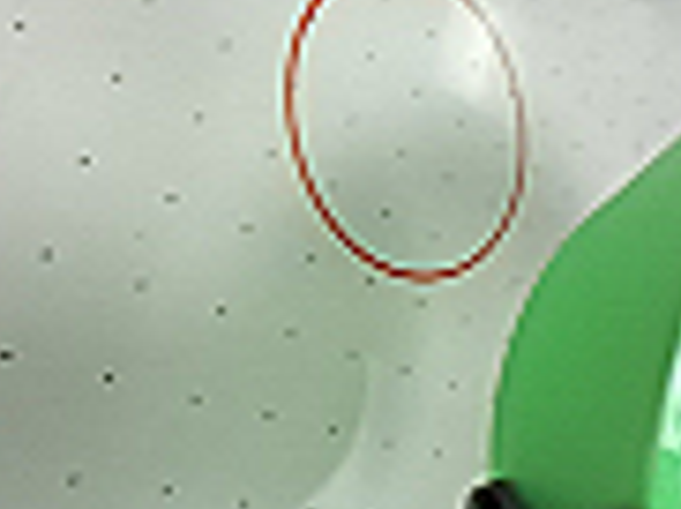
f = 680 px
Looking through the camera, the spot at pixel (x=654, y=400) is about 74 mm away.
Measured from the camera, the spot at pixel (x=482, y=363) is 277 mm away.
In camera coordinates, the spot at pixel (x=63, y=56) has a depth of 183 mm.
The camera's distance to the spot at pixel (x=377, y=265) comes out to 245 mm.
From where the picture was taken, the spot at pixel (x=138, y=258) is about 194 mm away.
